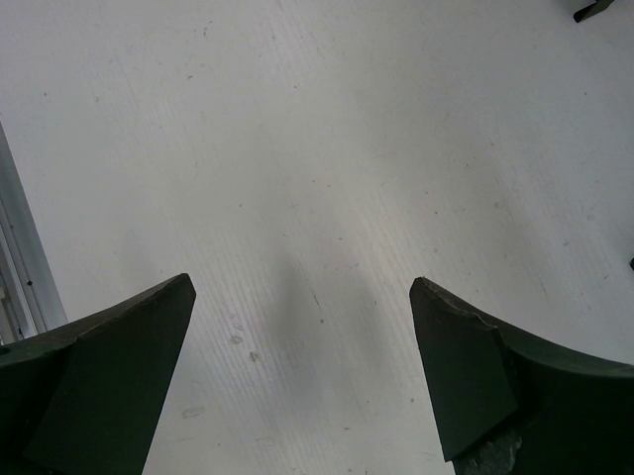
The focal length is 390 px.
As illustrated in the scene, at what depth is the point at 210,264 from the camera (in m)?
0.249

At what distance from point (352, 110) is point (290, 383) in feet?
0.586

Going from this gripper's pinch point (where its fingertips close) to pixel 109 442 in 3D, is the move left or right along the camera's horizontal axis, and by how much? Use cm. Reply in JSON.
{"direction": "left", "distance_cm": 4.4}

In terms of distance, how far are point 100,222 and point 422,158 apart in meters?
0.215

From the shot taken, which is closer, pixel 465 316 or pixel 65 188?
pixel 465 316

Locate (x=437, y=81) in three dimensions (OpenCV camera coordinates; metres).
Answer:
(0.078, -0.105, 0.251)

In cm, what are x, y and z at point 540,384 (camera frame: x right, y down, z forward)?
(3.8, 2.4, 6.5)

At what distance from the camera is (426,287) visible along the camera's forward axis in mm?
135

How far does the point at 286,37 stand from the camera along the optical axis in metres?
0.259

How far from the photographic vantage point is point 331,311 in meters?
0.242

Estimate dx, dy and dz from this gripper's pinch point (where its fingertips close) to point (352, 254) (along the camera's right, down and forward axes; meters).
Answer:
(0.028, -0.009, 0.095)

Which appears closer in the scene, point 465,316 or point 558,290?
point 465,316

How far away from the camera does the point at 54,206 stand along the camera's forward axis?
0.848 feet

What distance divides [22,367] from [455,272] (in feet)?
0.726

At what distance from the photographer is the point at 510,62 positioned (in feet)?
0.819

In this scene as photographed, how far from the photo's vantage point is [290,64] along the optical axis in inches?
10.14

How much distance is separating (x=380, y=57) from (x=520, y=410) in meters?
0.239

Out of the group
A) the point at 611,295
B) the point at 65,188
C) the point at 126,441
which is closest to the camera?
the point at 126,441

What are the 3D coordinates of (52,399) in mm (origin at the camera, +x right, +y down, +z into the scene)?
(-50, 29, 72)

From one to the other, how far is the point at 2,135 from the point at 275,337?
9.28 inches

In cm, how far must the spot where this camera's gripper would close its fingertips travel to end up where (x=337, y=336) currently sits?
10.2

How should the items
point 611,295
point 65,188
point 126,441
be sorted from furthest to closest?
point 65,188
point 611,295
point 126,441

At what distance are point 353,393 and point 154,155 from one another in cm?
20.0

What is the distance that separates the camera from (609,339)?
232 millimetres

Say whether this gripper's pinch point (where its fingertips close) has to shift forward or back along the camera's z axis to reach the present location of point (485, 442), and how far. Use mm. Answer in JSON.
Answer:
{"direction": "back", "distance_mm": 63}

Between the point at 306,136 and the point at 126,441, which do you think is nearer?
the point at 126,441

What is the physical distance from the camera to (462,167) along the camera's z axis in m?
0.246
